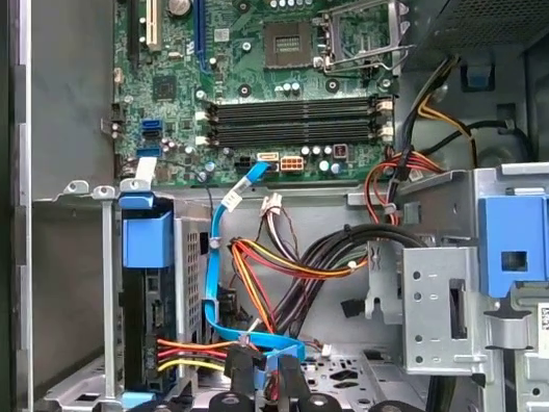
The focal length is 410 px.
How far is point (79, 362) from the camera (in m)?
0.299
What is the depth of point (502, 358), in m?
0.190
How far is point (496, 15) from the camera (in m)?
0.259
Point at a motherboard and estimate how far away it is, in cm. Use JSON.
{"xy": [253, 59], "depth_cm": 35.7}
